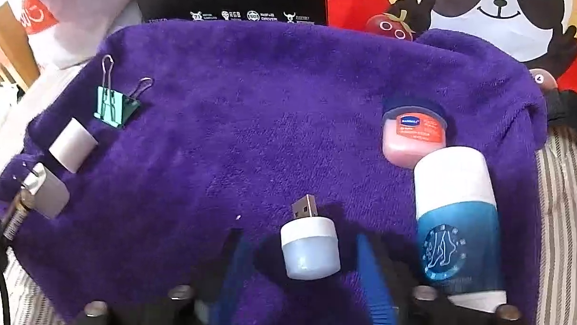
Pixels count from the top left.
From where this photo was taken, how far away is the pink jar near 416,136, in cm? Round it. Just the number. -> 14
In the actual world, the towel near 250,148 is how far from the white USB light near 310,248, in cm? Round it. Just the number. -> 8
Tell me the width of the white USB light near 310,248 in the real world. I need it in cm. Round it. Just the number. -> 2
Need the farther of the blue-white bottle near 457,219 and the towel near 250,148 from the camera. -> towel
